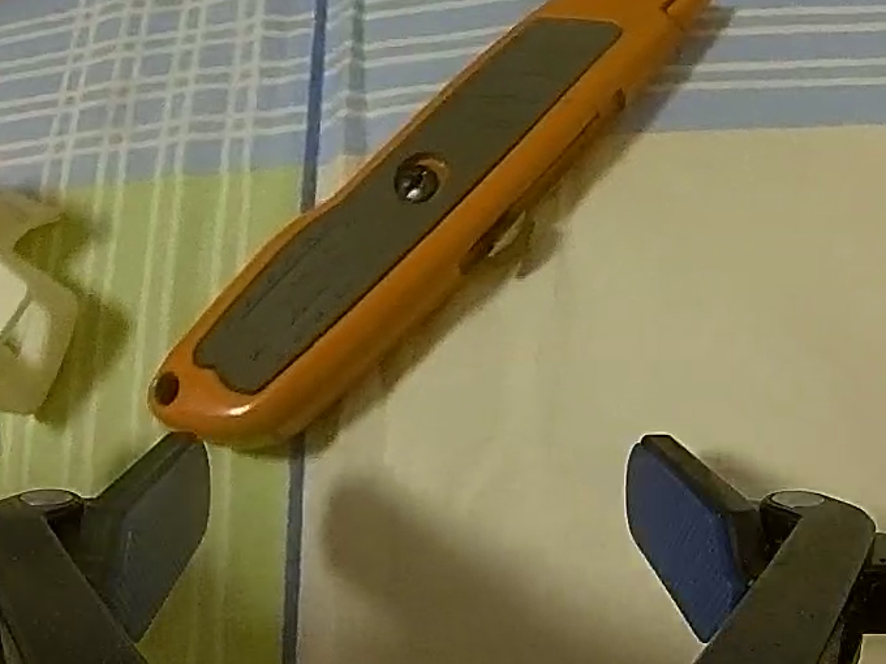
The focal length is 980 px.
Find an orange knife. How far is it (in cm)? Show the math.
Position in the image: (352, 274)
Opposite edges: (384, 147), (485, 256)
Apparent span = √((485 − 384)² + (256 − 147)²) = 149 px
Actual span ≈ 3.1 cm
Distance = focal length × actual span ÷ apparent span = 980 × 3.1 ÷ 149 = 20.4 cm
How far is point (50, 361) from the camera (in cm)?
21.2
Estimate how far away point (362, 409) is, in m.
0.197
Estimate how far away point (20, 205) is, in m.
0.235
